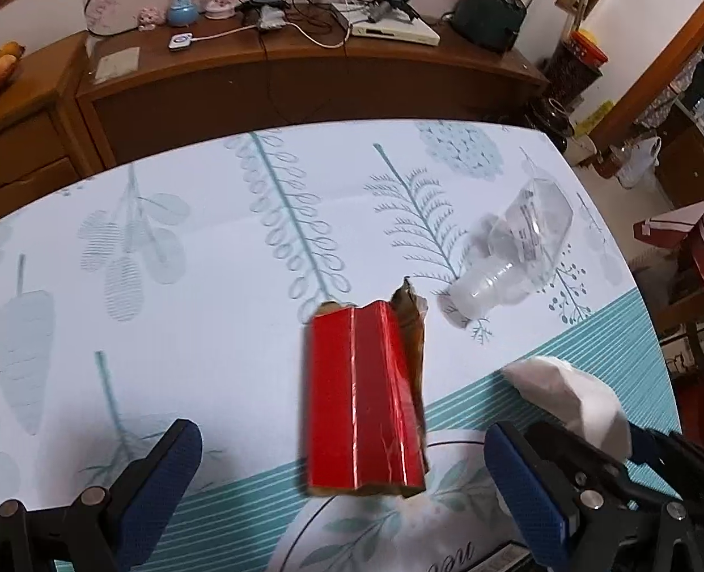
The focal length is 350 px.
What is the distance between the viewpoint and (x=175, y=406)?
146mm

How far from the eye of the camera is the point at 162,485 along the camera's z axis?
7.2cm

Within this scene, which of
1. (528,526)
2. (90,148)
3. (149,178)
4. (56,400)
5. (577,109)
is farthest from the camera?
(577,109)

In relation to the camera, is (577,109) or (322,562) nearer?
(322,562)

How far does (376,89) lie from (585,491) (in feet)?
4.03

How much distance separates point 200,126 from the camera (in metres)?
0.92

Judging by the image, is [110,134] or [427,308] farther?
[110,134]

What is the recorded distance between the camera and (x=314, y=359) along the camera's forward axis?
0.16 metres

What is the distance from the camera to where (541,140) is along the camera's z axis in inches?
13.08

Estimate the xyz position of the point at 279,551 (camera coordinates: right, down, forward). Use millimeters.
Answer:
(-34, 125, 128)

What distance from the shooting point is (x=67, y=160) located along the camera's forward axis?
0.63 meters

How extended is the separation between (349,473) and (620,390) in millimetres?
245

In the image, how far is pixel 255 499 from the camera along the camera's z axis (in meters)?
0.14

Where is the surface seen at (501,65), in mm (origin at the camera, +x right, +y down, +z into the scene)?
(598, -900, 1101)

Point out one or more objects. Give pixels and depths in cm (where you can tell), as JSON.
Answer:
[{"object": "tissue", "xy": [573, 397]}, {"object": "squashed clear plastic bottle", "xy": [516, 249]}, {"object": "wooden sideboard", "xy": [284, 85], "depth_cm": 90.8}, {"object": "crushed red carton", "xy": [363, 397], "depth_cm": 13.3}]

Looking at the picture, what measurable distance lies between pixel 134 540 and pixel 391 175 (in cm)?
24.4

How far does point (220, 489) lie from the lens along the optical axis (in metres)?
0.14

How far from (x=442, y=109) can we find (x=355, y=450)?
1427 mm
